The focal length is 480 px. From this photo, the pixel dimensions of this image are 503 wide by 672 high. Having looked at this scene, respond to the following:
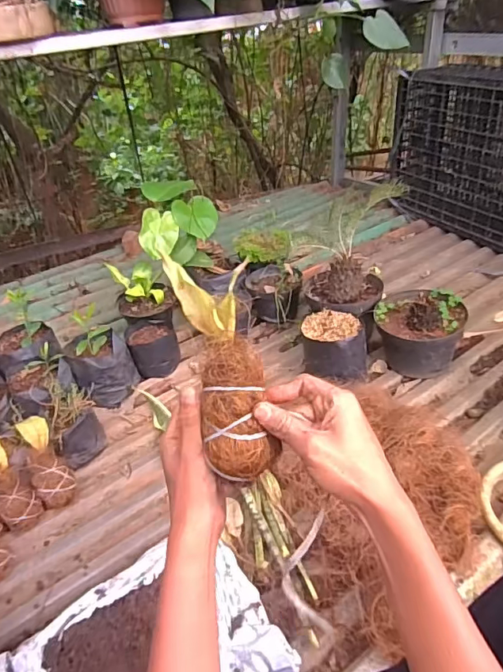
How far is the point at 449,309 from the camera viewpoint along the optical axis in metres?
1.134

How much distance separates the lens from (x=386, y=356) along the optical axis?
1204mm

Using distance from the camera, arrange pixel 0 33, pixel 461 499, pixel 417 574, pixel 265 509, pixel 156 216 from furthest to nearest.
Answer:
1. pixel 156 216
2. pixel 0 33
3. pixel 265 509
4. pixel 461 499
5. pixel 417 574

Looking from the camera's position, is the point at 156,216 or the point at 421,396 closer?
the point at 421,396

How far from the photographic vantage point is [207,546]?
42.0 cm

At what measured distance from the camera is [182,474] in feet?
1.381

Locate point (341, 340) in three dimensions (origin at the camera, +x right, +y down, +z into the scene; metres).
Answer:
(0.206, 0.008, 1.094)

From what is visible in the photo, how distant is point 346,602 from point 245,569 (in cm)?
17.0

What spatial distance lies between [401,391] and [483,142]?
3.341ft

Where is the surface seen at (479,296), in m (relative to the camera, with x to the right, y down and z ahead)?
(0.704, -0.123, 1.455)

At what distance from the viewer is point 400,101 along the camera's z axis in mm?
1785

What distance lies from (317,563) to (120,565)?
0.354m

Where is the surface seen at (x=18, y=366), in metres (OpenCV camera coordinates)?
(-0.571, 0.072, 1.184)

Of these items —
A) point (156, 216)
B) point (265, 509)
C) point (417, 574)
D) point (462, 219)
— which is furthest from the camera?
point (462, 219)

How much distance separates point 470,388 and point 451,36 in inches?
55.02

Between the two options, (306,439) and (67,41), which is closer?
(306,439)

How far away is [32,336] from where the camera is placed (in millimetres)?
1234

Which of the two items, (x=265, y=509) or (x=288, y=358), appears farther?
(x=288, y=358)

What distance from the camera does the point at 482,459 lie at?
98.0cm

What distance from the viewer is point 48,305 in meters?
1.659

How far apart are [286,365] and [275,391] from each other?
0.863 metres

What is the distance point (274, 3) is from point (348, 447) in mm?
1428

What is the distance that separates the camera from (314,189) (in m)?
2.260
